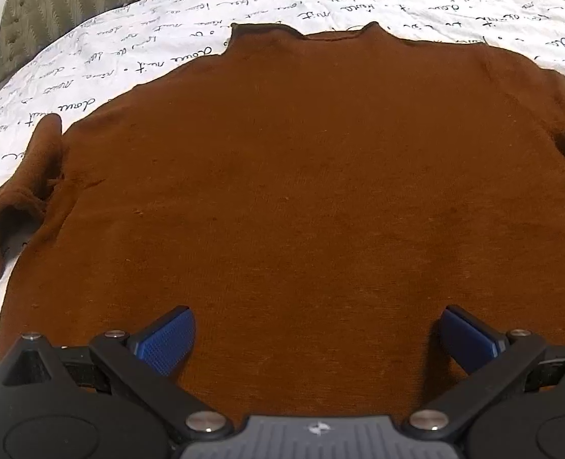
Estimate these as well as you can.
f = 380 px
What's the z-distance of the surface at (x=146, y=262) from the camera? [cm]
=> I'd estimate 20.0 centimetres.
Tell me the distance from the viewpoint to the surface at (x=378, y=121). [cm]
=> Approximately 23.8 centimetres.
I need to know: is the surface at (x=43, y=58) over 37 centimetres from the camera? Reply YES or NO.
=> YES
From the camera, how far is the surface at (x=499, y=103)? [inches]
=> I'd estimate 9.3 inches.
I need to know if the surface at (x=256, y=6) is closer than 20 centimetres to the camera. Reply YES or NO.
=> NO
